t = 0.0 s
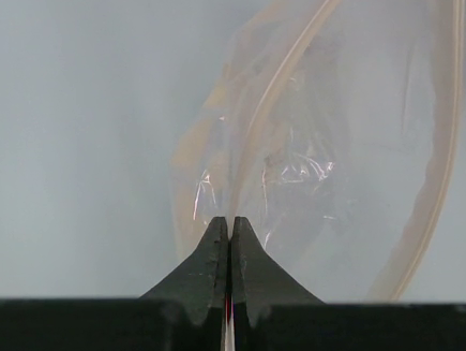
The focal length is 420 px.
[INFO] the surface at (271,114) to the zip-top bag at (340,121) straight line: 0.057 metres
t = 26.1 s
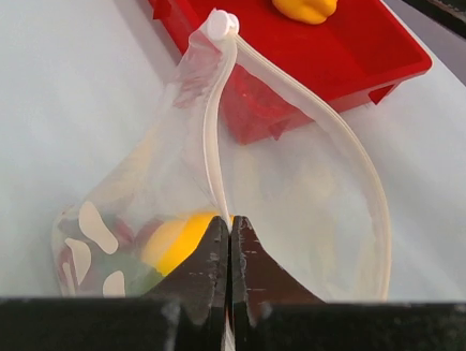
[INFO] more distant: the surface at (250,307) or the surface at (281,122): the surface at (281,122)
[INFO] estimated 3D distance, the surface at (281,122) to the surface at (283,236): 0.128 metres
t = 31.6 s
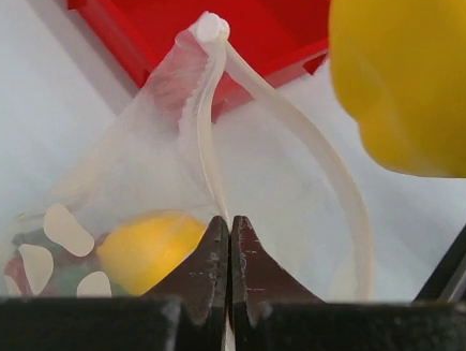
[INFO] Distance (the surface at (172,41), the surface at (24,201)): 0.272 metres
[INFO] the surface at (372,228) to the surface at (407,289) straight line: 0.076 metres
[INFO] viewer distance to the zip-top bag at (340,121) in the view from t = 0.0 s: 0.342 metres
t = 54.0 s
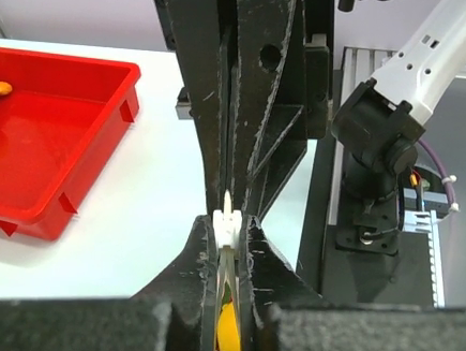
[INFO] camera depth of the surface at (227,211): 0.151 metres
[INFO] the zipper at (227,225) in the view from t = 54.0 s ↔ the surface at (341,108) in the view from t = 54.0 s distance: 0.358 metres
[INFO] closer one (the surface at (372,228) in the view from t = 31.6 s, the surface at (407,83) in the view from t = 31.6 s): the surface at (407,83) in the view from t = 31.6 s
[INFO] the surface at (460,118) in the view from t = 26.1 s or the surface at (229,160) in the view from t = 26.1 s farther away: the surface at (460,118) in the view from t = 26.1 s
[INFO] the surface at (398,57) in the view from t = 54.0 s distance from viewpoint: 0.421 metres
